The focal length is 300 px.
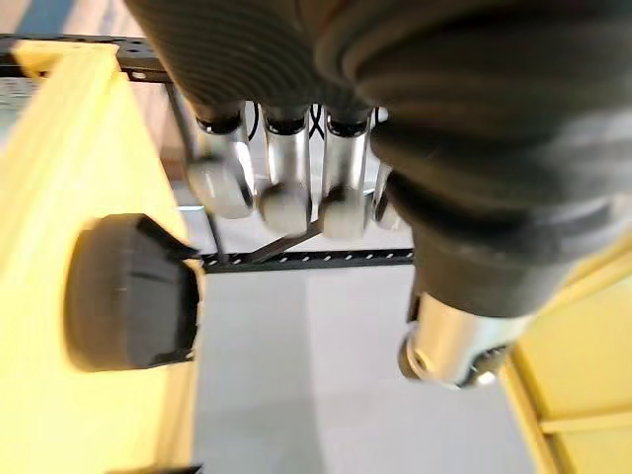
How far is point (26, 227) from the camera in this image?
0.615ft

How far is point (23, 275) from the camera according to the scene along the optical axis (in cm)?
17.5

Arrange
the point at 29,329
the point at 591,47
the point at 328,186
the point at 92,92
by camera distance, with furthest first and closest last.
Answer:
the point at 92,92 > the point at 29,329 > the point at 328,186 > the point at 591,47

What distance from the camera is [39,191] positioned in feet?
0.67

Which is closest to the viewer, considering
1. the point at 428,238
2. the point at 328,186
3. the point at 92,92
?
the point at 428,238

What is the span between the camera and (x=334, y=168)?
124mm

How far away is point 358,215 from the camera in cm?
11.8

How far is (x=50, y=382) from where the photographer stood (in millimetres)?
189

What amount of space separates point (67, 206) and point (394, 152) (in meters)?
0.26

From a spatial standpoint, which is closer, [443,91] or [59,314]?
[443,91]

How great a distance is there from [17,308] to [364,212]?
20.3 cm

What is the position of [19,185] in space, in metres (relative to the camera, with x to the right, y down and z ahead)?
(-0.211, -0.043, 0.204)

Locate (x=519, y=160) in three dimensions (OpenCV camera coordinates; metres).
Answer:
(0.031, -0.014, 0.047)

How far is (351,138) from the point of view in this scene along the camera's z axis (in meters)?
0.12

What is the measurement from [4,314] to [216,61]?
0.626 feet

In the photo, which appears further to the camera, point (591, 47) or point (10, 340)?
point (10, 340)

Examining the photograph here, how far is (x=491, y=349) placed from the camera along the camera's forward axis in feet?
0.26

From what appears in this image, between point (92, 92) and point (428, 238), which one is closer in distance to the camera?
point (428, 238)

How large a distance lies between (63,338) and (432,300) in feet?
0.82

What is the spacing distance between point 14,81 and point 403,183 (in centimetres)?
46.1

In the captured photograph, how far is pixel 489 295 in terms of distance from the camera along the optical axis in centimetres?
6.7

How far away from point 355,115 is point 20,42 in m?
0.43

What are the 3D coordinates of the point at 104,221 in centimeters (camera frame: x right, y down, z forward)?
(-18.3, -2.1, 24.9)
